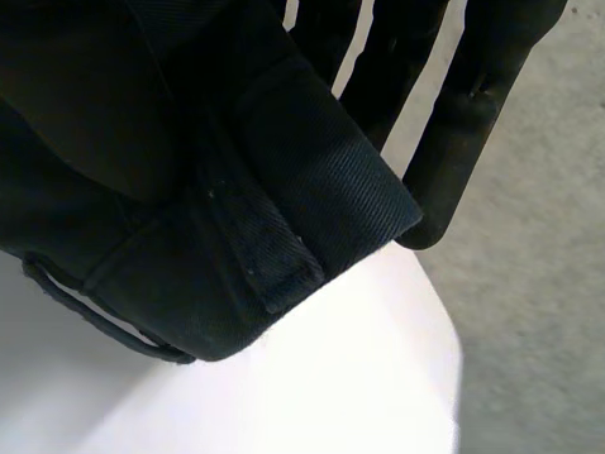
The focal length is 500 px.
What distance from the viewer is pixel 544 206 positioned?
587 mm

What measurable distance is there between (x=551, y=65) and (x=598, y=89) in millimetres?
51

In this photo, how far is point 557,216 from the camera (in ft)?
1.924

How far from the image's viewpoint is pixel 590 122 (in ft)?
1.772

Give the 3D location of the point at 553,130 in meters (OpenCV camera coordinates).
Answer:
(0.268, -0.103, 0.555)

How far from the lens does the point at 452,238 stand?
642 mm

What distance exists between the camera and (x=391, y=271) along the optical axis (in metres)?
0.607

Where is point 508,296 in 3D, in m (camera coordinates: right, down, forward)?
(0.257, 0.088, 0.647)

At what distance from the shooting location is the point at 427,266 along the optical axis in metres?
0.672

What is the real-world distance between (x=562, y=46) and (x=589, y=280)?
26.5cm

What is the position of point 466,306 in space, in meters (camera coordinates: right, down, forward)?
(0.216, 0.106, 0.678)

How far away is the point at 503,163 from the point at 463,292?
0.180 meters

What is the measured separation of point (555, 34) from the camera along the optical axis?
523mm

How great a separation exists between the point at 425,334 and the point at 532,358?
0.162 m

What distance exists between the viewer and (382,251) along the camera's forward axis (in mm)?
591

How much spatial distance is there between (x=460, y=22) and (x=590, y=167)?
209mm

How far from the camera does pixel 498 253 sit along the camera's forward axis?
0.629 metres
